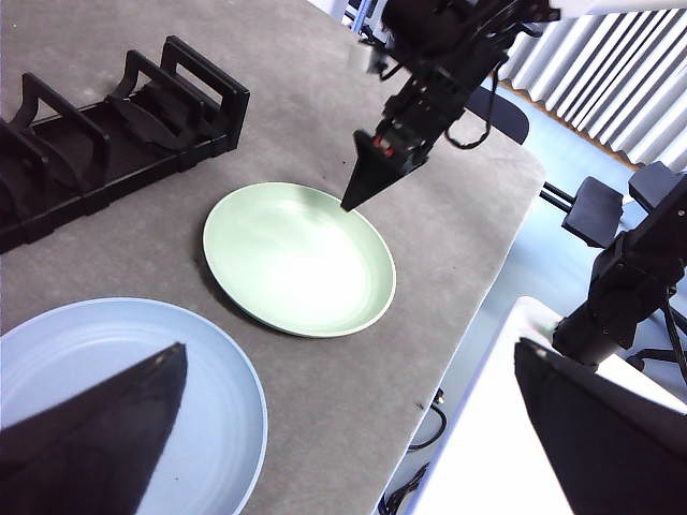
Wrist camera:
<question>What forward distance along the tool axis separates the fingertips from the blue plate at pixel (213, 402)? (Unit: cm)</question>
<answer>20.0 centimetres</answer>
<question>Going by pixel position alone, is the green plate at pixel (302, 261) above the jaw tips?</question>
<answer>Yep</answer>
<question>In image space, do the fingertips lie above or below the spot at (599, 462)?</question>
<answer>Above</answer>
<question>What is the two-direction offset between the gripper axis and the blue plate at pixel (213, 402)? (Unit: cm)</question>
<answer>10.7 centimetres to the left and 16.6 centimetres down</answer>
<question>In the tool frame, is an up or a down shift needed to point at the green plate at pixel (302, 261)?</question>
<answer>Down</answer>
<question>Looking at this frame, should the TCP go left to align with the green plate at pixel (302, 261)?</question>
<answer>Yep</answer>
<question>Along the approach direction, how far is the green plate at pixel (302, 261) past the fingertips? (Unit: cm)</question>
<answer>36.4 centimetres</answer>
